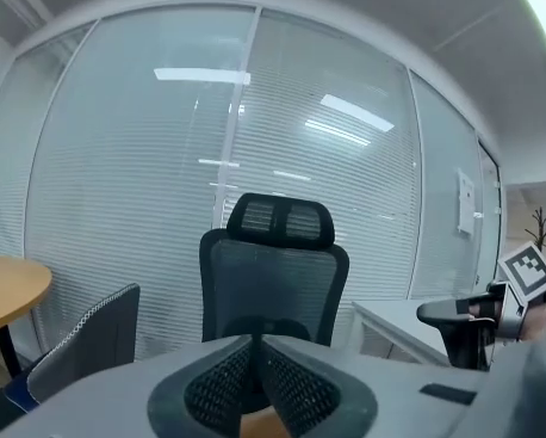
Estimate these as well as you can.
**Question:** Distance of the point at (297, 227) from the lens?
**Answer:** The depth is 0.626 meters.

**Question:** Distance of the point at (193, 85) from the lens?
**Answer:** The depth is 0.700 meters.

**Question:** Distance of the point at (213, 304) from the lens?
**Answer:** The depth is 0.509 meters.

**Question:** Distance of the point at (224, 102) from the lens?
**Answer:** The depth is 0.727 meters.

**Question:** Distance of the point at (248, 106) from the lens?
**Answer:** The depth is 0.747 meters.

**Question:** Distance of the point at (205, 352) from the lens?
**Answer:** The depth is 0.070 meters.

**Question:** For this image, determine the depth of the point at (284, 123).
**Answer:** The depth is 0.776 meters.

